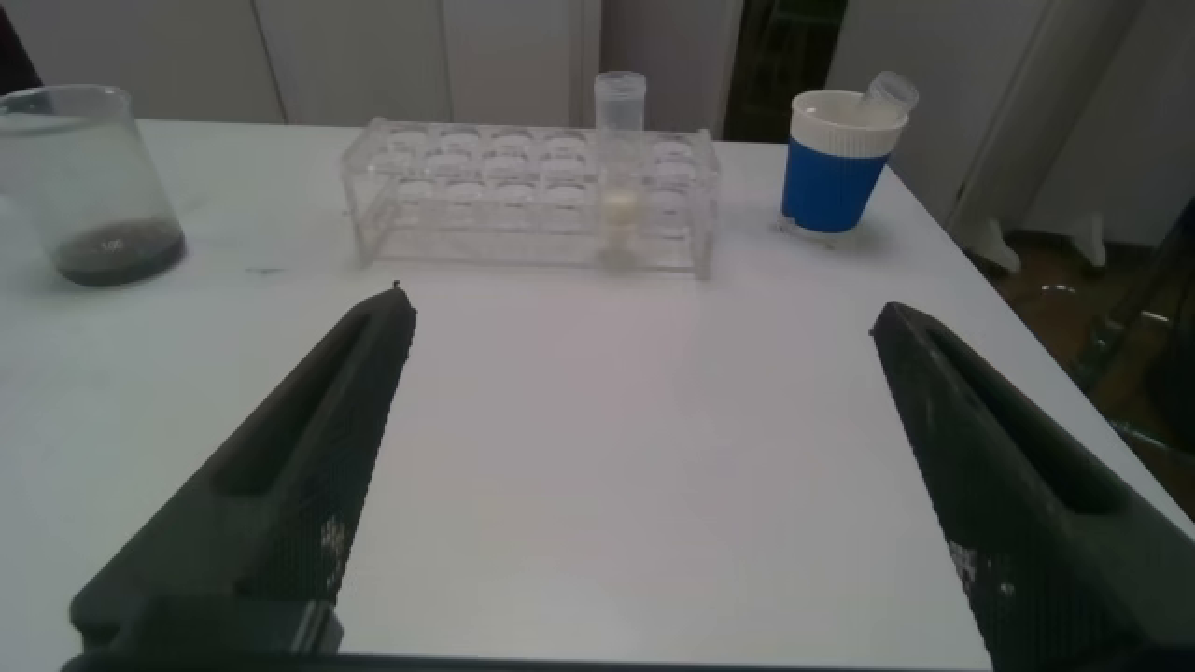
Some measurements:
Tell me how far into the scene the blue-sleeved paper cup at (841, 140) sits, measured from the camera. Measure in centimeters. About 40.1 cm.
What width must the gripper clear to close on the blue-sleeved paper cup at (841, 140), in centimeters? About 6.6 cm.
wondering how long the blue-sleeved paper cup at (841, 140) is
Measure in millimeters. About 103 mm.
